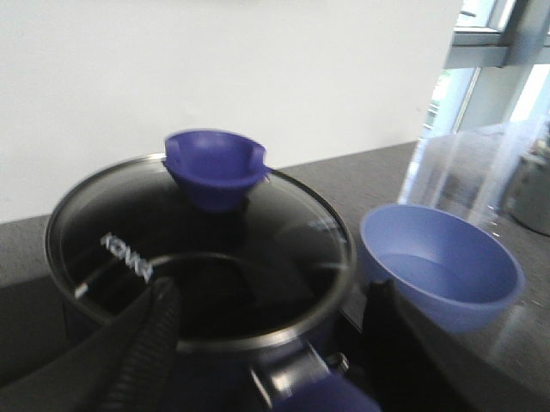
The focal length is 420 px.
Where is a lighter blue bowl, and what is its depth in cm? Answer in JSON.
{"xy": [443, 263], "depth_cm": 46.0}
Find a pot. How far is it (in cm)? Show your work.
Position in the image: (260, 265)
Endpoints: (67, 301), (354, 260)
Size in pixels = √((354 - 67)² + (301 - 260)²) = 290 px
Real size ≈ 14.7 cm
Depth = focal length × real size / size in pixels = 420 × 14.7 / 290 = 21.3 cm
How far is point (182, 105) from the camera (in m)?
0.488
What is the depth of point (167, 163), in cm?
21.3
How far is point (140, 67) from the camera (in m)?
0.440
